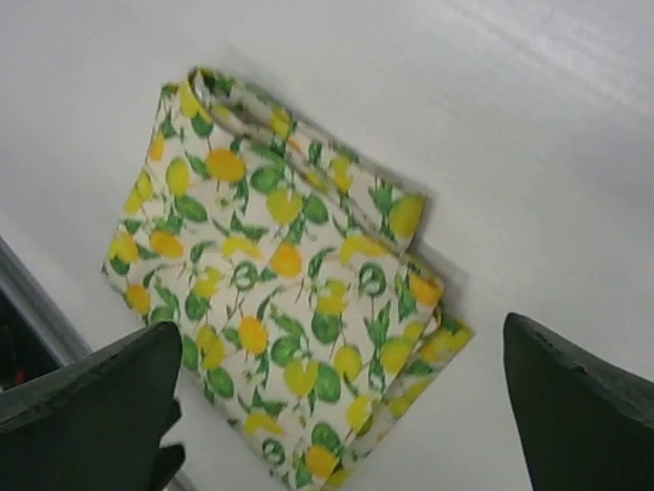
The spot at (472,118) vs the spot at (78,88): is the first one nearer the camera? yes
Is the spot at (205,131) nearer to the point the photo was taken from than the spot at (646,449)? no
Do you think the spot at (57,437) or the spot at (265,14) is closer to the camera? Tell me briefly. The spot at (57,437).
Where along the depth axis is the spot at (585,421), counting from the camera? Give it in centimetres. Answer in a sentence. That's 9.2 cm.
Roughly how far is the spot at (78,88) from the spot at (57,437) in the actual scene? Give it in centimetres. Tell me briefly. Just about 43.1 cm.
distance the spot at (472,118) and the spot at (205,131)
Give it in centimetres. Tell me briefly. Approximately 15.6 cm.
